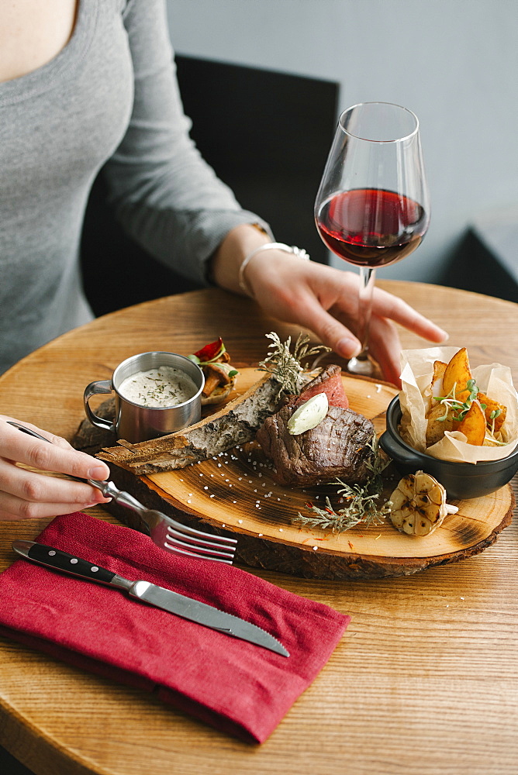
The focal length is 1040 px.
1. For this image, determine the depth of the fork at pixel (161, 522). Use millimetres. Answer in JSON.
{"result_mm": 723}
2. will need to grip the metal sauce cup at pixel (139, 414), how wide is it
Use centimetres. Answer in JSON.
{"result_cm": 6.5}
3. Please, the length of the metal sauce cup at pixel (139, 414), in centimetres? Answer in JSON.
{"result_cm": 9.2}
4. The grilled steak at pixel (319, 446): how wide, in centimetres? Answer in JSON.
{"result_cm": 8.2}
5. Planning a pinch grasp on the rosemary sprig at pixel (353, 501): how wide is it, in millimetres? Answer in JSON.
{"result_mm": 42}
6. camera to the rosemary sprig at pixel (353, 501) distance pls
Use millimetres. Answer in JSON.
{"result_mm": 752}
